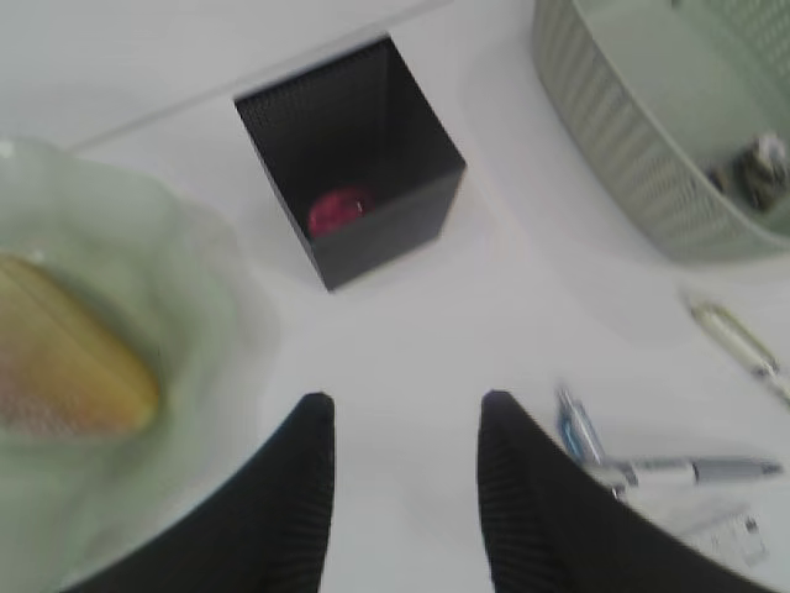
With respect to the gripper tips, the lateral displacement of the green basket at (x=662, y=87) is 158 mm to the right.
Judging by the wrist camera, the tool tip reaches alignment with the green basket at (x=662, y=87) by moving up.
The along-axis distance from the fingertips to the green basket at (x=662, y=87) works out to 290 mm.
